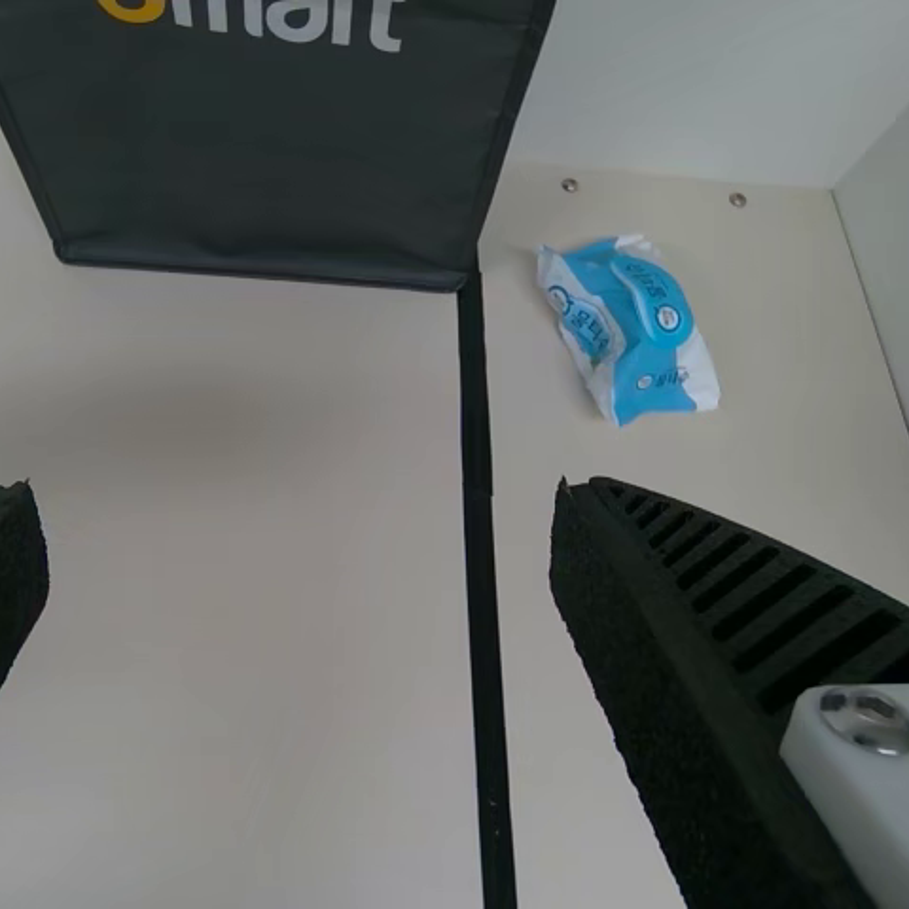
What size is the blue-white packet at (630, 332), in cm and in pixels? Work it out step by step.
Physical size ≈ 12.7 cm
Edges: (592, 244), (664, 410)
Size in pixels = √((664 − 592)² + (410 − 244)²) = 181 px
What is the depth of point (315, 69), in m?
0.38
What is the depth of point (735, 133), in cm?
56.7
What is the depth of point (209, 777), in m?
0.39
